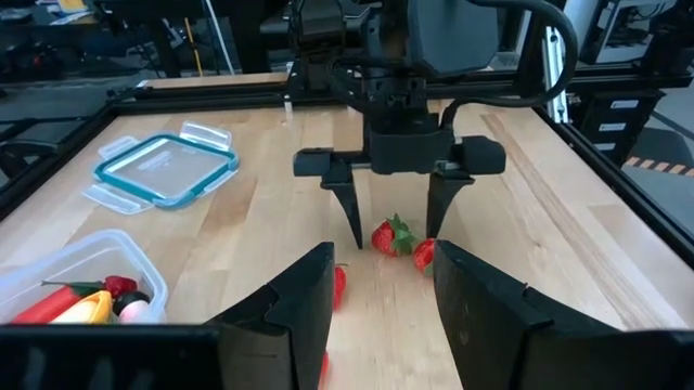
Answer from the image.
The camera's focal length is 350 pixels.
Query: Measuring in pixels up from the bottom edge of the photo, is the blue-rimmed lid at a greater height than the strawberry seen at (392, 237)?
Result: yes
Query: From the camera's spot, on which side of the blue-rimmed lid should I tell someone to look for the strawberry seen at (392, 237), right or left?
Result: right
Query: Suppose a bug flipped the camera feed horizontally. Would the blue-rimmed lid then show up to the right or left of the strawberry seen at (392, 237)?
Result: right
